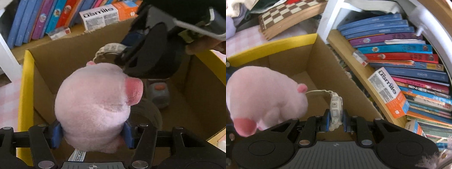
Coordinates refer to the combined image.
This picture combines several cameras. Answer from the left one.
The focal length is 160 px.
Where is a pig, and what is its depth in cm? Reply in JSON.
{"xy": [93, 100], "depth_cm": 10.7}
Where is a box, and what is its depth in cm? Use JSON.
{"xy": [222, 68], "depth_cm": 14.1}
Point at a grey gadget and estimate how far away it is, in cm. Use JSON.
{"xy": [158, 94], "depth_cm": 22.4}
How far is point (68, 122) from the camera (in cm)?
11.2
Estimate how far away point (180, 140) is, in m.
0.074
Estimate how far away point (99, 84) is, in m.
0.110
